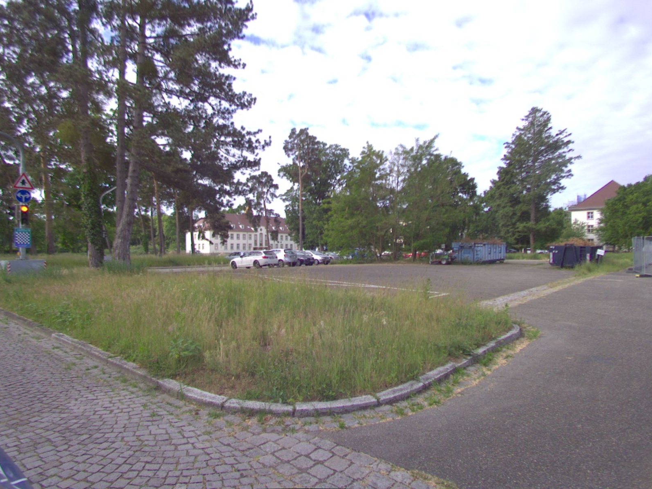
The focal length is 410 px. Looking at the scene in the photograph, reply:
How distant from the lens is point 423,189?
3165 cm

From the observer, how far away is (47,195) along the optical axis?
3795cm

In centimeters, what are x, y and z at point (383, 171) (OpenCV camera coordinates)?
(511, -637, 3660)

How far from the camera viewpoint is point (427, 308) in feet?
25.0

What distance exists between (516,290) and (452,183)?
19.6 meters

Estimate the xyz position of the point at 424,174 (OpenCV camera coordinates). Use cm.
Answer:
(806, -561, 3372)

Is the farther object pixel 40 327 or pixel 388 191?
pixel 388 191

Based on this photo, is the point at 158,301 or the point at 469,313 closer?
the point at 158,301

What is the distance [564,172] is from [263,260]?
73456 millimetres

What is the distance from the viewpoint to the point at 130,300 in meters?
7.45

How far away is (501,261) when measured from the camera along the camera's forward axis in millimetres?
36627

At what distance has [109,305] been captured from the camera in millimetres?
7793

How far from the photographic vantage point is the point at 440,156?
33425 millimetres

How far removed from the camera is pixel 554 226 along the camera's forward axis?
79.5 m

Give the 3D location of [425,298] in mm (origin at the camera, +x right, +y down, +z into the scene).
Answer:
(1841, 973, 7660)

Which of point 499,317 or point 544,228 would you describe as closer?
point 499,317

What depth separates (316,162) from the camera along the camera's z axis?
73043 mm

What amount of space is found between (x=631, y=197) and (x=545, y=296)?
64.4 m

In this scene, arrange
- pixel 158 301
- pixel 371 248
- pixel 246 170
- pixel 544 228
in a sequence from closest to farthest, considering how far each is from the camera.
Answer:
pixel 158 301 < pixel 246 170 < pixel 371 248 < pixel 544 228

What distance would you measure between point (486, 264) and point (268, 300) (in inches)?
1066

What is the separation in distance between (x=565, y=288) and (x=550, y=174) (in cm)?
7234

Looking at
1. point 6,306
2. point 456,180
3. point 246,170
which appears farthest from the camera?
point 456,180

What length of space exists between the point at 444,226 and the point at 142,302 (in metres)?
30.8
